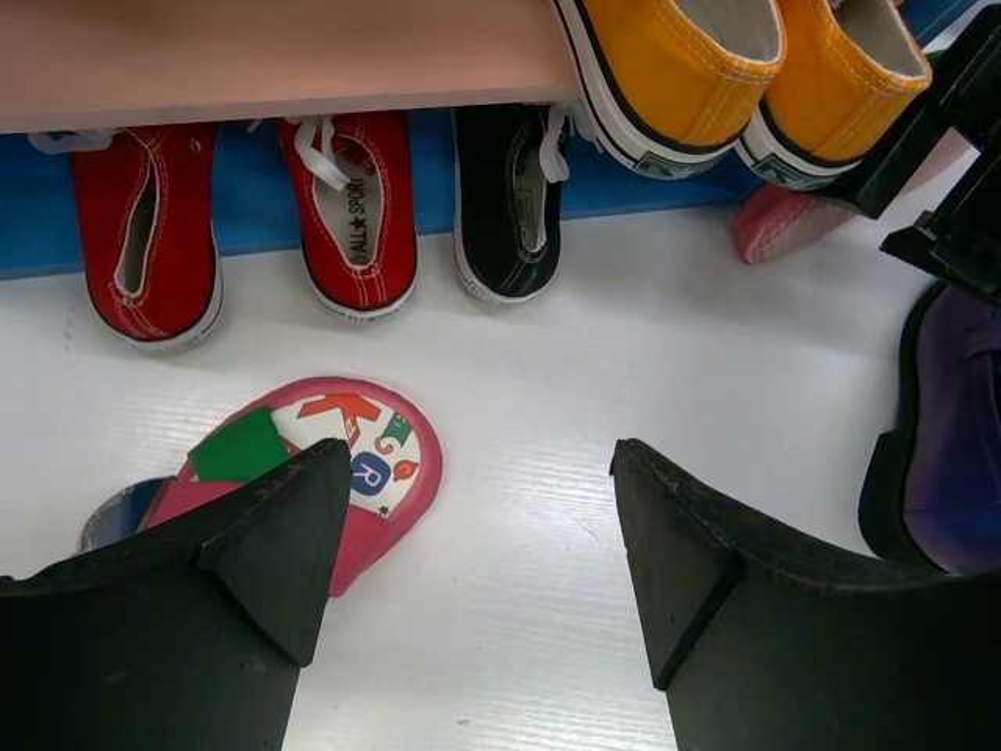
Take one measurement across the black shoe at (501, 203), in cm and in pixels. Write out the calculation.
Real span: about 6.2 cm
Edges: (456, 203), (559, 205)
Span in pixels = sqrt((559 - 456)^2 + (205 - 203)^2) = 103 px
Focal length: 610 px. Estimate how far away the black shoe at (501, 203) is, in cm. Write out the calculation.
Distance = focal length * real span / span in pixels = 610 * 6.2 / 103 = 36.7 cm
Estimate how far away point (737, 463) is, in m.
0.406
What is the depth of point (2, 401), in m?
0.330
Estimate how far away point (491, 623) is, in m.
0.353
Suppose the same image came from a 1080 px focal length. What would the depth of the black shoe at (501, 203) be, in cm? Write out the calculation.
Distance = focal length * real span / span in pixels = 1080 * 6.2 / 103 = 65.0 cm
